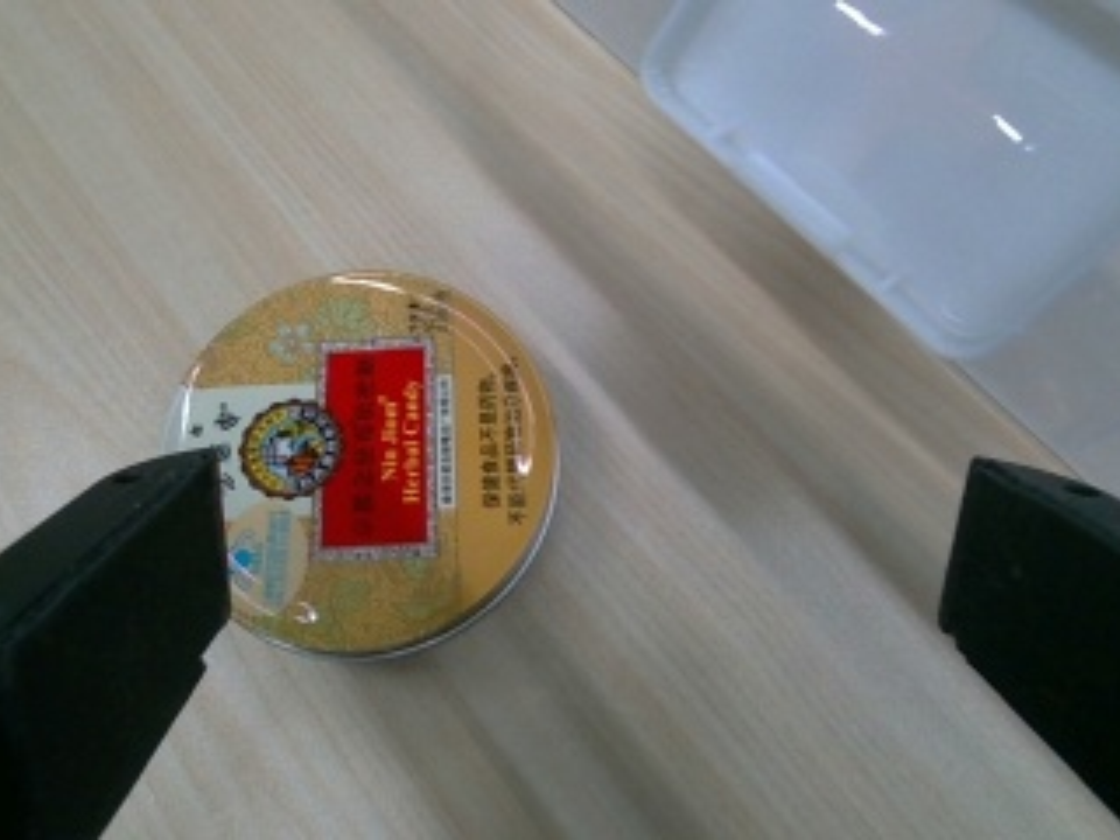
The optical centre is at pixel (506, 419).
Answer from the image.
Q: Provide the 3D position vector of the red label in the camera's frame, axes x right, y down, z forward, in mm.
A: (-22, 14, 130)
